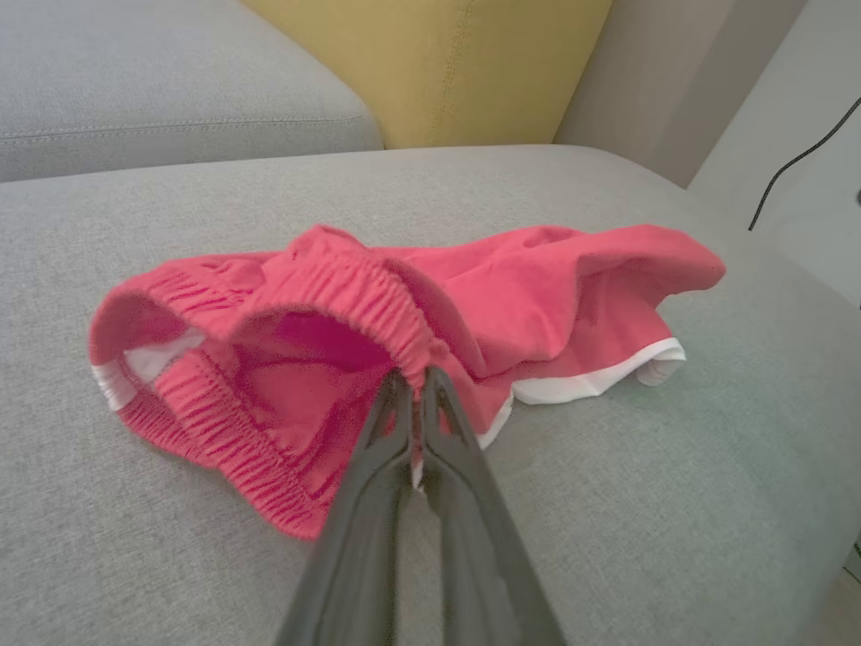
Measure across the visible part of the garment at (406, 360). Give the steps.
True span ≈ 27.4 cm
Endpoints: (128, 426), (660, 301)
Span in pixels = sqrt((660 - 128)^2 + (426 - 301)^2) = 546 px
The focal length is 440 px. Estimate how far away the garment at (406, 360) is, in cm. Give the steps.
Distance from the camera = focal length * true span / span in pixels = 440 * 27.4 / 546 = 22.1 cm
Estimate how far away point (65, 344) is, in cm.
19.7
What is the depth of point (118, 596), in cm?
14.1
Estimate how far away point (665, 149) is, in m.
0.718
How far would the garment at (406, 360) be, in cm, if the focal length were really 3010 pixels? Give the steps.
Distance from the camera = focal length * true span / span in pixels = 3010 * 27.4 / 546 = 151.1 cm
